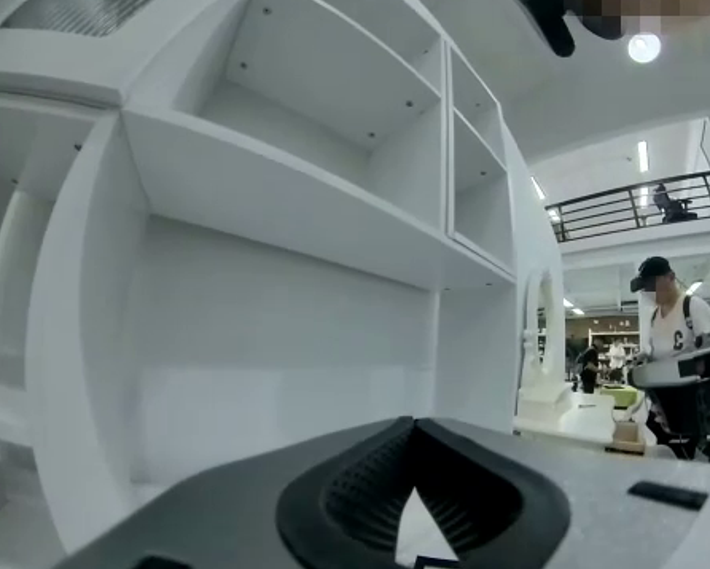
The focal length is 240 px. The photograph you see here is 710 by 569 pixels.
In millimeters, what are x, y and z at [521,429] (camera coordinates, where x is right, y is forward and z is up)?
(685, 756, -626)

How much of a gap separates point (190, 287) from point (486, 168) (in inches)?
28.14

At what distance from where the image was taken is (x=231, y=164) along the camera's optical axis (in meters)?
0.229

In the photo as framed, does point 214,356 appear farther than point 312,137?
No

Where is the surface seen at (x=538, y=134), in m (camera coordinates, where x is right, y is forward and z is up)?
(2.943, 3.008, 2.688)

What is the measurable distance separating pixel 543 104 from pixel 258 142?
5.007 meters

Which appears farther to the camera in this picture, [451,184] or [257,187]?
[451,184]

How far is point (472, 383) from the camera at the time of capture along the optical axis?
1.763 feet

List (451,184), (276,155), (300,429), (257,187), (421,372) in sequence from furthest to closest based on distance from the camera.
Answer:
(421,372) > (300,429) > (451,184) > (257,187) > (276,155)

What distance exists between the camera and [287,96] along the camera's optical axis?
0.461 m

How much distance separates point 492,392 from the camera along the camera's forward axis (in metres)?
0.482

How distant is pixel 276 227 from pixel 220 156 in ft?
0.522

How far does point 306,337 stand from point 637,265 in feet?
14.989

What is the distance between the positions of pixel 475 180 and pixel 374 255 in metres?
0.428

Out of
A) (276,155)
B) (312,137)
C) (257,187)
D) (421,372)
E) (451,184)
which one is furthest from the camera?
(421,372)

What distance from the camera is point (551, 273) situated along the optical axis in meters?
1.385

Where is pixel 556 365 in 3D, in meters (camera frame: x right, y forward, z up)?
(1.380, 1.239, -0.562)

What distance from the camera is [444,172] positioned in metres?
0.370

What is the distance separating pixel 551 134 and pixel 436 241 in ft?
15.371

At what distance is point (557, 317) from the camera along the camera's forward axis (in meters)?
1.364

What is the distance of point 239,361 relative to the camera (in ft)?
1.337

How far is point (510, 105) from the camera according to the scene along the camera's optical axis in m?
3.191

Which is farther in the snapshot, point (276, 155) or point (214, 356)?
point (214, 356)
